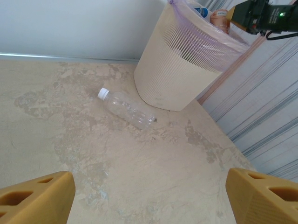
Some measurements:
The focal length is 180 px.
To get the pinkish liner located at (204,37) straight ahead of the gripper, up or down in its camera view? Up
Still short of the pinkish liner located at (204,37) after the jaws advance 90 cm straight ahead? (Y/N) N
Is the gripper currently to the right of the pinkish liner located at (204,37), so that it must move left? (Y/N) N
